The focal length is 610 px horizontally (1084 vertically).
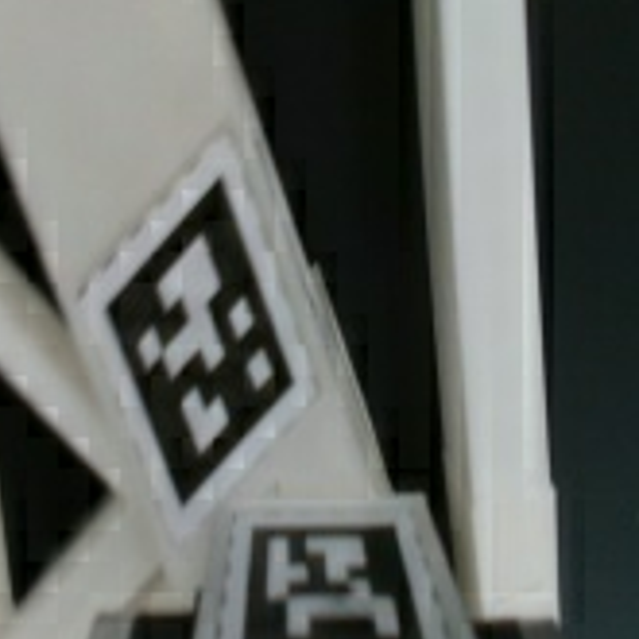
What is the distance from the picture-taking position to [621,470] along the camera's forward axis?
0.20m

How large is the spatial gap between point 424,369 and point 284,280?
10.8 cm

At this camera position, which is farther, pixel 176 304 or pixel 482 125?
pixel 482 125

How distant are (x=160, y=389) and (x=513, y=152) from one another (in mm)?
99

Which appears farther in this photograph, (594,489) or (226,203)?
(594,489)

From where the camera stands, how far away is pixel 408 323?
0.19 metres

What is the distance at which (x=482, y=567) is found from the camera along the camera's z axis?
0.17 m

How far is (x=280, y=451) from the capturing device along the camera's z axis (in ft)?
0.30

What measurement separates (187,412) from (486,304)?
0.299 ft

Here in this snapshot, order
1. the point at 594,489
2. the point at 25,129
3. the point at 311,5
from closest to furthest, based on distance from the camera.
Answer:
the point at 25,129 < the point at 311,5 < the point at 594,489

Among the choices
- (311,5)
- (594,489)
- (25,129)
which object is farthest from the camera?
(594,489)

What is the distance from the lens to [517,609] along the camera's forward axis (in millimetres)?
166

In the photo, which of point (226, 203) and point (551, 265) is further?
point (551, 265)

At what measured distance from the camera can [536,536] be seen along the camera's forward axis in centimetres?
16.4

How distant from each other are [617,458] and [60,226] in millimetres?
171

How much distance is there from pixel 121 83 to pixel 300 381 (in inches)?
1.37

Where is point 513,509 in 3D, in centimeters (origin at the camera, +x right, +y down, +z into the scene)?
(5.0, 2.8, 16.3)

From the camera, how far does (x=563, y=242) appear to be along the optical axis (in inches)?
7.32

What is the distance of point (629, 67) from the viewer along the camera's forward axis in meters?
0.18

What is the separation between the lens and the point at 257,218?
8.7cm

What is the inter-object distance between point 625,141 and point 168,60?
14.8 cm

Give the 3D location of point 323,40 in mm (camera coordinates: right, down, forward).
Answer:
(1, -45, 176)

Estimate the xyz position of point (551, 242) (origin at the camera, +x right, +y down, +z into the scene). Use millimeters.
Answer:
(68, -13, 186)
